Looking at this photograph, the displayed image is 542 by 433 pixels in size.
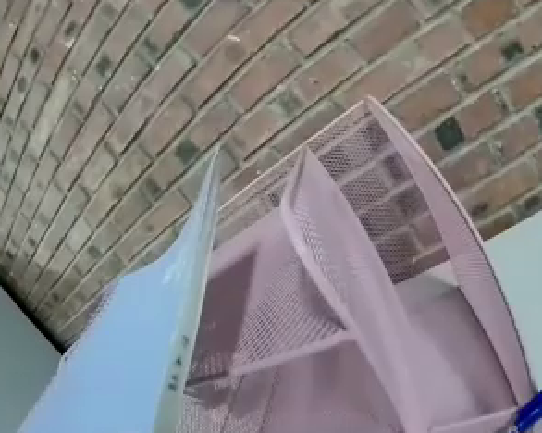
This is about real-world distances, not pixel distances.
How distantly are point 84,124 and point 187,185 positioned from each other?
260 millimetres

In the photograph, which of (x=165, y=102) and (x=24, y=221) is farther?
(x=24, y=221)

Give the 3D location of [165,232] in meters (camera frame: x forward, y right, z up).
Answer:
(0.558, -0.213, -0.026)

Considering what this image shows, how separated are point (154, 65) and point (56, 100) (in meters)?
0.245

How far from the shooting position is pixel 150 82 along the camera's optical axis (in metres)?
0.471

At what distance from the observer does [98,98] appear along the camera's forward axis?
485 millimetres

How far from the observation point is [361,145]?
469 mm

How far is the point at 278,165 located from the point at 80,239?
503 millimetres

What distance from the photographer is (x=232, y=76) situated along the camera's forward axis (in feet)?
1.506

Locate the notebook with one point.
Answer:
(137,371)

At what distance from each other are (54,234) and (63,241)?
0.037 meters

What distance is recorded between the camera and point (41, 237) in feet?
1.994

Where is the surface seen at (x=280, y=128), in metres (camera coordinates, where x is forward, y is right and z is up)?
(0.477, 0.018, 0.139)

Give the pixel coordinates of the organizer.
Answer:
[376, 295]

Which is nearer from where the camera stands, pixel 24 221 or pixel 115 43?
pixel 115 43

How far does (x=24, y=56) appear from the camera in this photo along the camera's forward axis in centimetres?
45.9

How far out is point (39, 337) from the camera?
635 millimetres

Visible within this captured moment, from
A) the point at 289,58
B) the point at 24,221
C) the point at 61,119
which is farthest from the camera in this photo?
the point at 24,221

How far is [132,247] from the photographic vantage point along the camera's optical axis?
1.900ft
